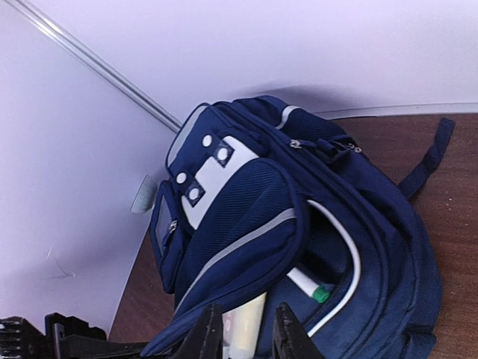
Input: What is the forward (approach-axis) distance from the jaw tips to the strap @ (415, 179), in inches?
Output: Roughly 8.0 in.
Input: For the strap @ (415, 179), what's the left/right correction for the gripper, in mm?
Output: That's 232 mm to the right.
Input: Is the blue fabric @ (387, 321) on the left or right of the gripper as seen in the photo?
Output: Easy: right.
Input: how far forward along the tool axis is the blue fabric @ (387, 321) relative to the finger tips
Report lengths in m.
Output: Something like 0.030 m.
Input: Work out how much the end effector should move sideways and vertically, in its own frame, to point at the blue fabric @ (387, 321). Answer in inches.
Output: Go 4.2 in to the right and 2.8 in down.
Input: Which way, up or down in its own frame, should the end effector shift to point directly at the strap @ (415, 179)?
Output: To aim directly at the strap @ (415, 179), the end effector must shift, in its own frame, down.
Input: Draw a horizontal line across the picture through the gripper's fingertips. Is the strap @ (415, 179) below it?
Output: No.
